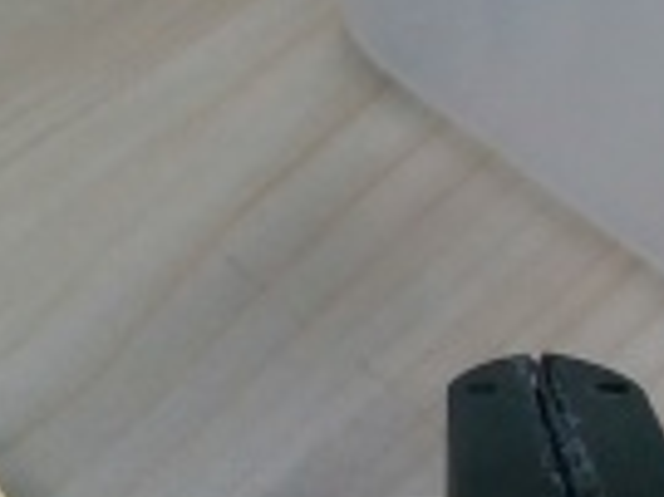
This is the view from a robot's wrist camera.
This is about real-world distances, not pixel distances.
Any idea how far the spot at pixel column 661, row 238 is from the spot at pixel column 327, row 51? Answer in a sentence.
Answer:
From the spot at pixel column 661, row 238 to the spot at pixel column 327, row 51 it is 2.6 inches.
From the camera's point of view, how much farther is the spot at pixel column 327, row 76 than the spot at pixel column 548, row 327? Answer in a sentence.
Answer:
With the spot at pixel column 548, row 327 set to zero depth, the spot at pixel column 327, row 76 sits at 1.1 inches.
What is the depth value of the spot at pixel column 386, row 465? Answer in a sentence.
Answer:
From the viewpoint of this photo, the spot at pixel column 386, row 465 is 5.5 inches away.
